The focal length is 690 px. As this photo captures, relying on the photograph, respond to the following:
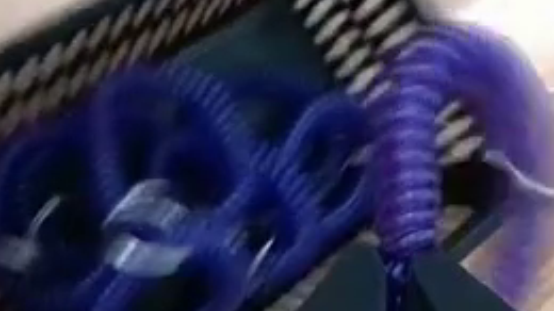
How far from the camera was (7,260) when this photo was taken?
199 mm

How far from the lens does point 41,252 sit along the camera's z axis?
200 millimetres

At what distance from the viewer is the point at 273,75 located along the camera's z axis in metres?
0.234

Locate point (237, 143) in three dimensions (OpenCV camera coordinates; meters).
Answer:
(-0.011, -0.003, 0.205)

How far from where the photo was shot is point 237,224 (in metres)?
0.203

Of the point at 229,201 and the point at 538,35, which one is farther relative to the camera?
the point at 538,35

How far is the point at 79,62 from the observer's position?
196 mm

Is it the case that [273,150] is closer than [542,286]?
Yes

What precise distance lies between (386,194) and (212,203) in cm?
9.8

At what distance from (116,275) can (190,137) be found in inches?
1.74

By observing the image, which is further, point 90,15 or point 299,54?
point 299,54

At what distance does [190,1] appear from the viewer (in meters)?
0.208

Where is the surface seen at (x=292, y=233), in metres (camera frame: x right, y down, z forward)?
(0.005, 0.024, 0.213)

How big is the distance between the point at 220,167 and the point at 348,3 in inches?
2.84

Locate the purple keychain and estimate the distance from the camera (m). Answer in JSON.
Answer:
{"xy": [408, 158], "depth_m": 0.109}

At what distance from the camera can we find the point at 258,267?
0.210 m

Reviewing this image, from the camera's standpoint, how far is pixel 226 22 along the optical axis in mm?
238

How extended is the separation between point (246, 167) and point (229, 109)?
0.017m
